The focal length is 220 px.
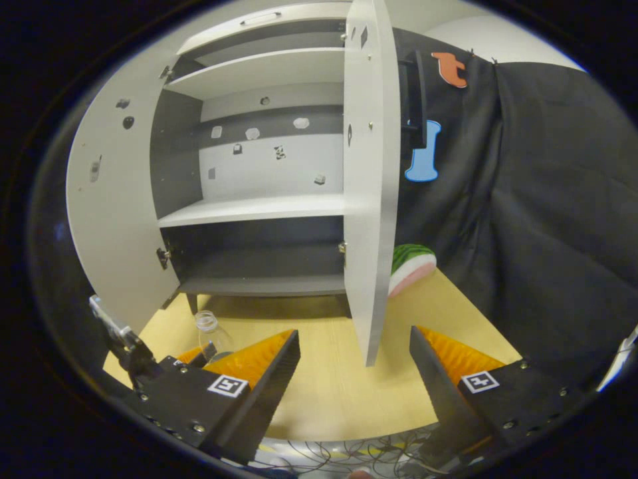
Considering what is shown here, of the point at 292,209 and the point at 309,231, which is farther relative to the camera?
the point at 309,231

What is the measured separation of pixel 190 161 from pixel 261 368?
2.302 ft

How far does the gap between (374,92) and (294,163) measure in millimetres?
519

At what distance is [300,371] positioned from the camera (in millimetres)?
395

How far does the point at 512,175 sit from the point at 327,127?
0.764m

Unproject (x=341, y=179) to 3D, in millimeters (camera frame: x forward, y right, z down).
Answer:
(669, 71, -222)

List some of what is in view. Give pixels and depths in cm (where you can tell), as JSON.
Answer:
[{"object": "bottle", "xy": [210, 327]}, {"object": "watermelon-slice toy", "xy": [411, 266], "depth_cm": 56.4}, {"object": "wooden table", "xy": [324, 386], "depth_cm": 35.2}]

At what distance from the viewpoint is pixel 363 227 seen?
0.799ft

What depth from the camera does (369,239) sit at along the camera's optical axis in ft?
0.700

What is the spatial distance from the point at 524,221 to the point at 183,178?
123.8 centimetres

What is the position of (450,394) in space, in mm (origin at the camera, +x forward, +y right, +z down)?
(54, 53, 77)

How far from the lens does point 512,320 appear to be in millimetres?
589

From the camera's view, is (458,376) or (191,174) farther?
(191,174)

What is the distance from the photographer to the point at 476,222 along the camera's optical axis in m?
0.739

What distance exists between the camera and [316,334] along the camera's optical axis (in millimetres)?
506

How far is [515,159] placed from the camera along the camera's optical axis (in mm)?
514

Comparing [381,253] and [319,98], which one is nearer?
[381,253]

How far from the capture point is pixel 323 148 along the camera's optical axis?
0.623 meters
